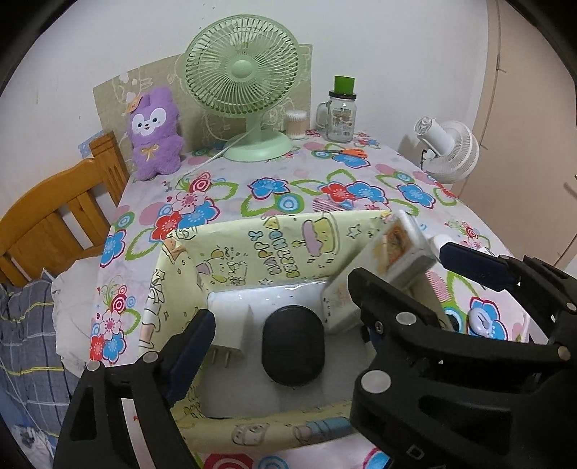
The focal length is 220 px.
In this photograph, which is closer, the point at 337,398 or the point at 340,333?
the point at 337,398

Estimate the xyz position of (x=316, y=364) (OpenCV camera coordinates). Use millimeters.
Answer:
(22, 94, 168)

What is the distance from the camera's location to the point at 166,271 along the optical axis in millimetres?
147

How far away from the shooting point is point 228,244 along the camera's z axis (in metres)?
0.178

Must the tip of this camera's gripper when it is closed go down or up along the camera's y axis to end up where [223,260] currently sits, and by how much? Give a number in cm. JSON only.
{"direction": "up", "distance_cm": 2.8}

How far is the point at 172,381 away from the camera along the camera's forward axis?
0.064 meters

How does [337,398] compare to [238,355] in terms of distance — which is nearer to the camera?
[337,398]

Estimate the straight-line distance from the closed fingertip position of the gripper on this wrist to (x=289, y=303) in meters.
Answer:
0.093

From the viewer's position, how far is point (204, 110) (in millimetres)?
459

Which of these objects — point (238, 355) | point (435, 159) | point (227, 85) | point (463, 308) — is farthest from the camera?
point (435, 159)

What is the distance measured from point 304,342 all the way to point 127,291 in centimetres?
23.8

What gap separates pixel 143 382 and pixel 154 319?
0.073m

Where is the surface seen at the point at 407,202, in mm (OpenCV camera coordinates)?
(213, -90, 357)

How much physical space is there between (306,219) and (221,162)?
1.224ft

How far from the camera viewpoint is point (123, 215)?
1.125 feet

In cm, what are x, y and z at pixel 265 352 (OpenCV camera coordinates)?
(-2.1, 8.4, 17.1)

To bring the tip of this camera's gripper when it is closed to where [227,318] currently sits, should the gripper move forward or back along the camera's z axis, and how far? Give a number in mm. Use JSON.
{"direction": "forward", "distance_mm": 57}

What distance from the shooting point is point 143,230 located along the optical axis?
0.313 metres

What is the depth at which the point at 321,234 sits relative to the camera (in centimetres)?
18.7

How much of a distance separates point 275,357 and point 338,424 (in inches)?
3.75

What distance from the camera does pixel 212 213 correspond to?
1.097 ft

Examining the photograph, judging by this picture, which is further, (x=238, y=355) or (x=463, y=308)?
(x=463, y=308)

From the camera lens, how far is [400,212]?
0.140m

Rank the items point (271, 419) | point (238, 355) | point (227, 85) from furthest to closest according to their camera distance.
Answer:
point (227, 85) → point (238, 355) → point (271, 419)

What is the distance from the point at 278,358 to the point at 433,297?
0.419 ft

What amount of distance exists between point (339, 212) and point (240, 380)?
17.1 cm

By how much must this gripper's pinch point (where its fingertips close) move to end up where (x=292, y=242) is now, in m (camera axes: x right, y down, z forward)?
(0.002, -0.043, 0.059)
